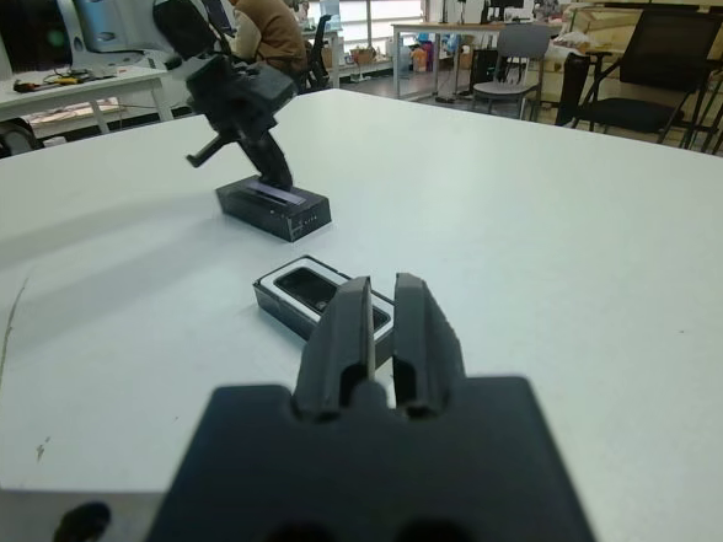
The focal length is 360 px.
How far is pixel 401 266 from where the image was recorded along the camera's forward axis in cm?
30.6

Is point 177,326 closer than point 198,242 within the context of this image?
Yes

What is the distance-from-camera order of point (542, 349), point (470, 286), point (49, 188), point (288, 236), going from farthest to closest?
point (49, 188), point (288, 236), point (470, 286), point (542, 349)

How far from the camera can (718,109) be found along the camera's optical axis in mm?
1958

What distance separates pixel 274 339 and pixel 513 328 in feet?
0.520

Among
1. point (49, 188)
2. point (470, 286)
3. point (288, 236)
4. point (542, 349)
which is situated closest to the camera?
point (542, 349)

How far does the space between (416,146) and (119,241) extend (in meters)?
0.436

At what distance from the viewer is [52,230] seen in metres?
0.394

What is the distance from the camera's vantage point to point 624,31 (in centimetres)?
232.3

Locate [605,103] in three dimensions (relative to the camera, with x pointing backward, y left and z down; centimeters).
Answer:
(-213.5, -143.6, -98.4)

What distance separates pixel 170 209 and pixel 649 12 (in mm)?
2794

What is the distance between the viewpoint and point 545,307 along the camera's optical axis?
253mm

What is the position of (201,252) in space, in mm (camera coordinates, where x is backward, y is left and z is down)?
(-341, 145, -16)

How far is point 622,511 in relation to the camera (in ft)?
0.461

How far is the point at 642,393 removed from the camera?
189 mm

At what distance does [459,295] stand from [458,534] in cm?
23.7

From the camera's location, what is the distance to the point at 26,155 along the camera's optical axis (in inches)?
25.67

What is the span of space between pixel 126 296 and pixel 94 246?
11.1 cm

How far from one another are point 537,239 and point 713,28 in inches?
99.01

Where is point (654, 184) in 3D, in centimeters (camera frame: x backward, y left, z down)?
(-43.7, -36.2, -10.7)

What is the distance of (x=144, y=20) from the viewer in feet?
1.035

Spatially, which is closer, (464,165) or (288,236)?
(288,236)

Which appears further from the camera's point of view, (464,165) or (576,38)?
(576,38)
